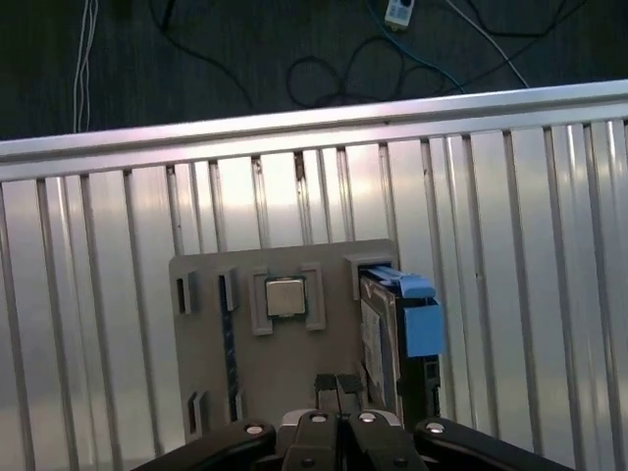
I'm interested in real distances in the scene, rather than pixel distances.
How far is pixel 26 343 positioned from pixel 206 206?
210 mm

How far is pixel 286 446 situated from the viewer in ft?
0.36

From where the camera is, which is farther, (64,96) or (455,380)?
(64,96)

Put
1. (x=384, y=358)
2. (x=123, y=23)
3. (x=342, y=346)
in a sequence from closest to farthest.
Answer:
(x=384, y=358) → (x=342, y=346) → (x=123, y=23)

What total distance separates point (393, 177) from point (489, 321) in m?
0.17

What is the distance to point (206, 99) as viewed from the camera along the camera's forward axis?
1.20 meters

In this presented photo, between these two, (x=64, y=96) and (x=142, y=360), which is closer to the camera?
(x=142, y=360)

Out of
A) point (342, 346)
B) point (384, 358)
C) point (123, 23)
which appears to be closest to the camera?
point (384, 358)

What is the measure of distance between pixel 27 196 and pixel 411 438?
0.40m

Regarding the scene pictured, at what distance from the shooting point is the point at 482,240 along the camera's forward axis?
0.37m

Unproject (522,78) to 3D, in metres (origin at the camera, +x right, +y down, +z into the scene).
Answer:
(0.671, -0.518, 1.229)

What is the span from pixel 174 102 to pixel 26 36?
507 millimetres

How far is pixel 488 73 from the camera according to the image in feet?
4.01

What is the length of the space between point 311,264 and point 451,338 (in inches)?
6.00

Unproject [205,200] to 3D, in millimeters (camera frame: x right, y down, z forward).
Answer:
(-99, -38, 362)

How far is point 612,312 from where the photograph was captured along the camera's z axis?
1.217 feet

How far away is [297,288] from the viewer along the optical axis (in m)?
0.34

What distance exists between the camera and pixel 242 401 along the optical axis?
34.3cm

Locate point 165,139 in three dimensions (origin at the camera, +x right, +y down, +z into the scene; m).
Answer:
(-0.137, -0.094, 0.360)

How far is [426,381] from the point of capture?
210 mm

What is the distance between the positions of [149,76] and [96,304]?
1056 mm

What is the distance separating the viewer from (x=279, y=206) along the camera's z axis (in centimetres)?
36.3

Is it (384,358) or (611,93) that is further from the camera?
(611,93)
